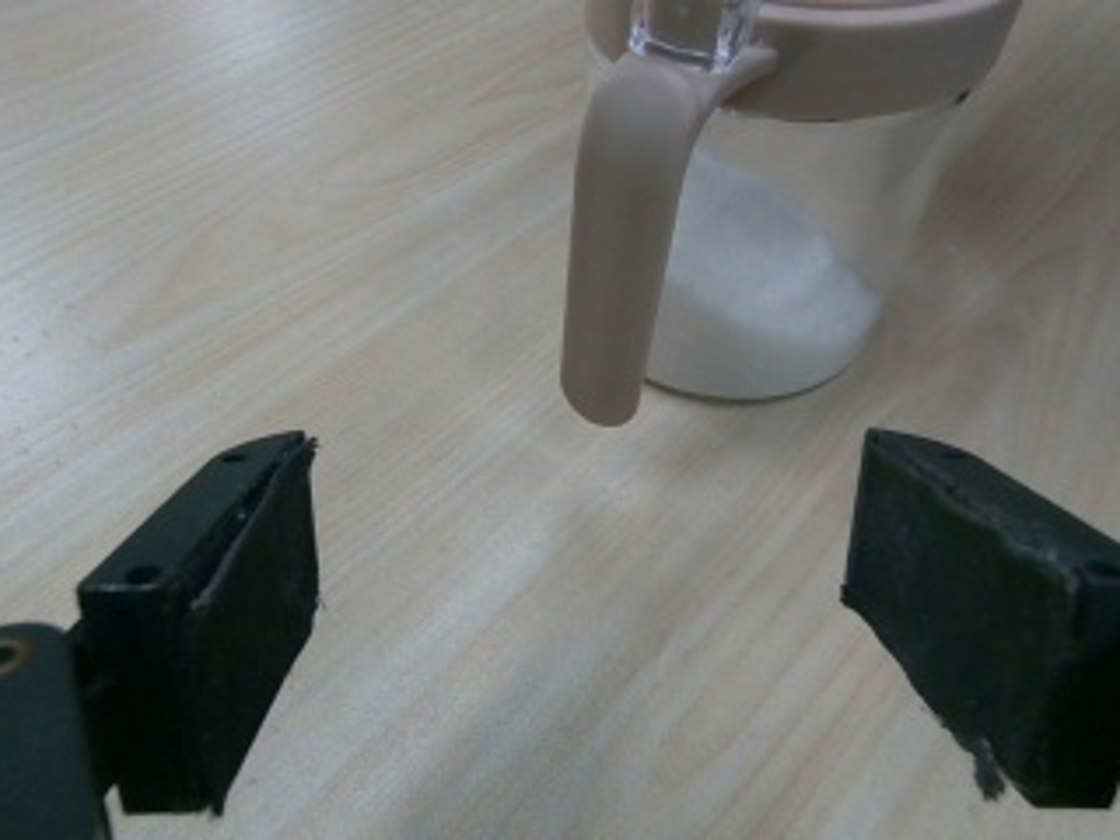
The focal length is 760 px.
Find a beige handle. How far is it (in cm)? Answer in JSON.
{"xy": [656, 96], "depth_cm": 11.3}
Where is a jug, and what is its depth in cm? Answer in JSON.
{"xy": [743, 218], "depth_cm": 15.3}
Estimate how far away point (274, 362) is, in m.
0.203
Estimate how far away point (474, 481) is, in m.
0.177
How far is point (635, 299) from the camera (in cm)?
13.3
